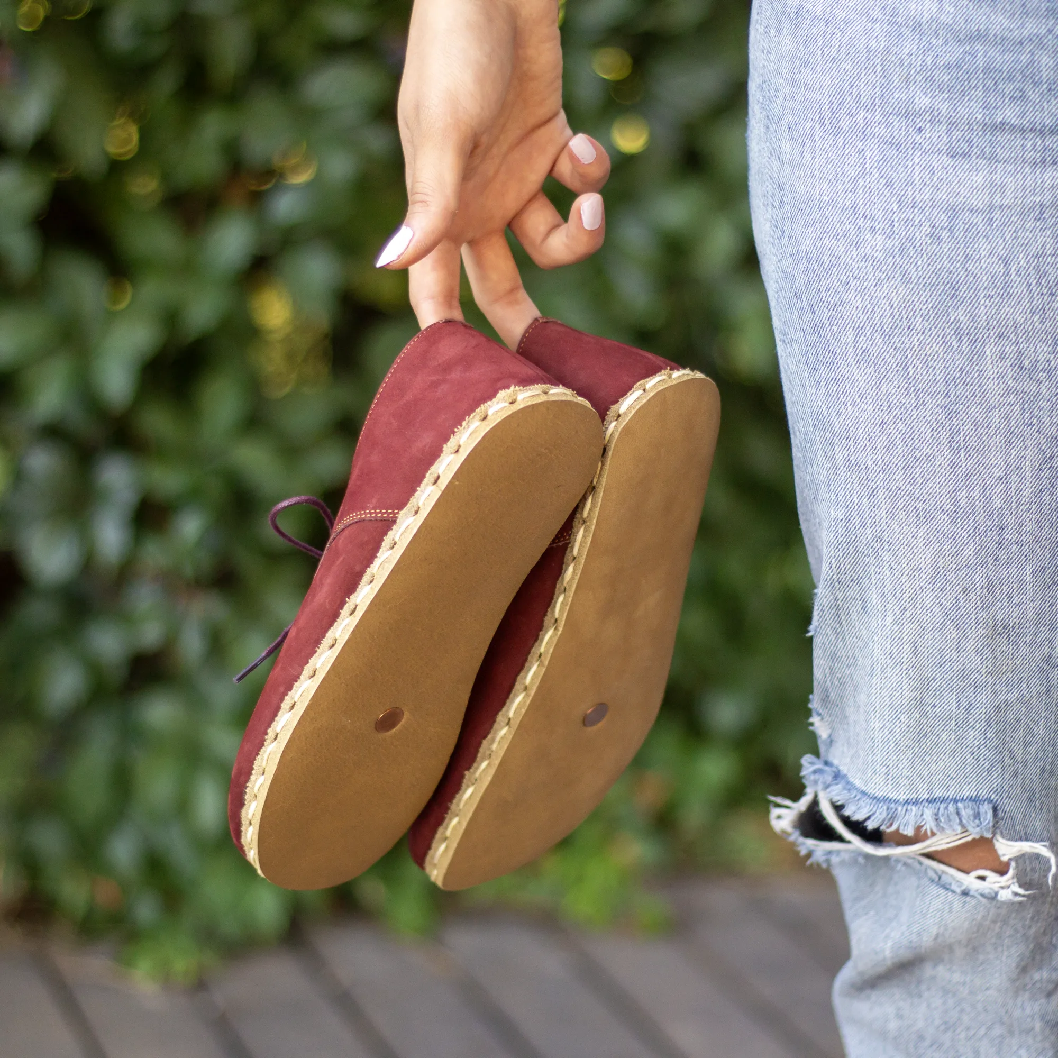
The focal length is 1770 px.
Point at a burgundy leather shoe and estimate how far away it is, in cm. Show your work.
Location: (578, 620)
Endpoints: (477, 882), (667, 362)
Size in the image = sqrt((667 - 477)^2 + (882 - 362)^2) = 554 px
True size: about 24.0 cm
Distance from the camera = focal length * true size / size in the image = 1770 * 24.0 / 554 = 76.7 cm
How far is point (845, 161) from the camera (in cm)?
68.8
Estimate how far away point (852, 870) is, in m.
0.763
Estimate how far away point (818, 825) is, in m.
0.764
